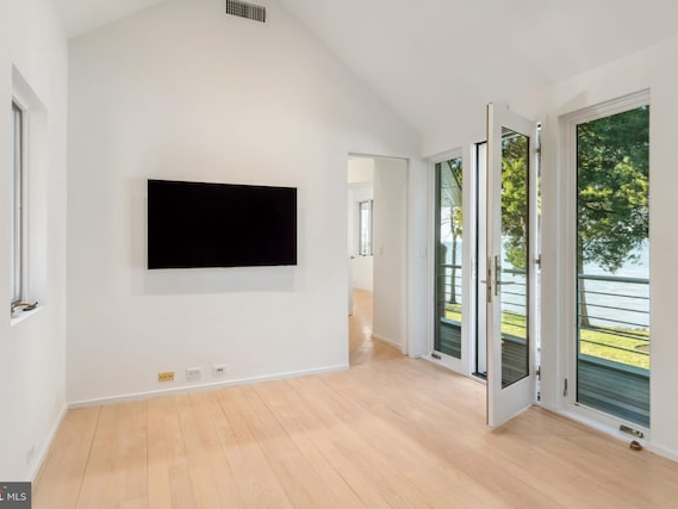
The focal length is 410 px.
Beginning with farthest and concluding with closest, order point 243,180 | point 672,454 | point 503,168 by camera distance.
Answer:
point 243,180 → point 503,168 → point 672,454

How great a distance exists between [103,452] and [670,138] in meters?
4.02

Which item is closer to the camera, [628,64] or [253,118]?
[628,64]

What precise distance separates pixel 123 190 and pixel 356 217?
7817mm

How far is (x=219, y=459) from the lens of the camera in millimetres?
2496

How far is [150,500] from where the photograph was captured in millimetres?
2090

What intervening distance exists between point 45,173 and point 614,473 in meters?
3.91

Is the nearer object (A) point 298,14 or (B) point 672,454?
(B) point 672,454

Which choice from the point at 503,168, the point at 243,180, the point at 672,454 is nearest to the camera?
the point at 672,454

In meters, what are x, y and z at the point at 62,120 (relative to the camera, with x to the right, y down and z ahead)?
(-2.07, -1.00, 3.03)

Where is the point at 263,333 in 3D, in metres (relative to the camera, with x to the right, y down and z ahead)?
(-0.72, 0.75, 3.91)

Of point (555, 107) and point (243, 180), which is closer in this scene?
point (555, 107)

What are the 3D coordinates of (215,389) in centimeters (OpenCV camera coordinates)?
(-113, 122, 369)

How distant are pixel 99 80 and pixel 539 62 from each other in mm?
3453

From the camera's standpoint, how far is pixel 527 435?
286 centimetres

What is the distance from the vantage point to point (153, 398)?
3.47 metres

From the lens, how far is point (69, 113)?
10.4 ft

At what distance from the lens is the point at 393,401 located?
136 inches

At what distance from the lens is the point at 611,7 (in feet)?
8.16

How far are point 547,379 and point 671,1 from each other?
262cm

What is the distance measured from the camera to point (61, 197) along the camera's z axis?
118 inches

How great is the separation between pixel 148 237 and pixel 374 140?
250 centimetres

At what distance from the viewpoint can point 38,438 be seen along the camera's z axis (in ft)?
7.79
